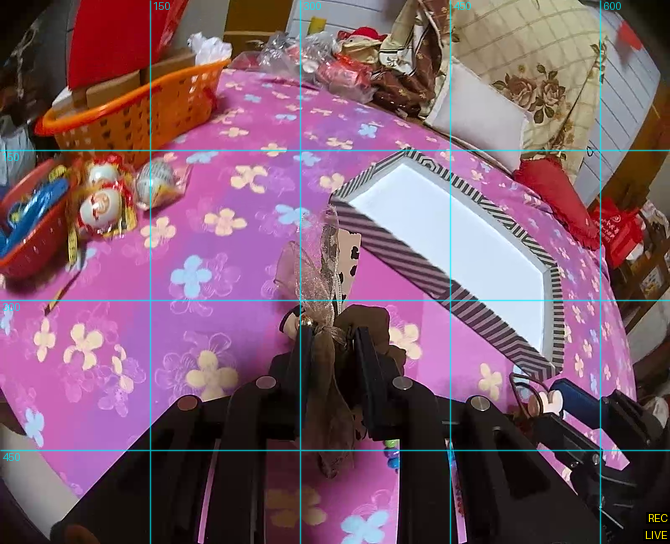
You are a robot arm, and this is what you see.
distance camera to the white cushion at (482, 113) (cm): 68.5
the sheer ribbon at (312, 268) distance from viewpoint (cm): 12.9
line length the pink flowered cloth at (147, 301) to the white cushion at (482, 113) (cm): 105.9
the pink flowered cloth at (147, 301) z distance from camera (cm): 17.6
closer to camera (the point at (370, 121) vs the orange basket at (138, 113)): orange basket at (138, 113)
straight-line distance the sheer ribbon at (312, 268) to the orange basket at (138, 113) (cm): 31.3
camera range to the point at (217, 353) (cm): 17.2
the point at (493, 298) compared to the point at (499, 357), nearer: point at (499, 357)
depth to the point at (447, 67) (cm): 68.4
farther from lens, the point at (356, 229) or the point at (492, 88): point at (492, 88)
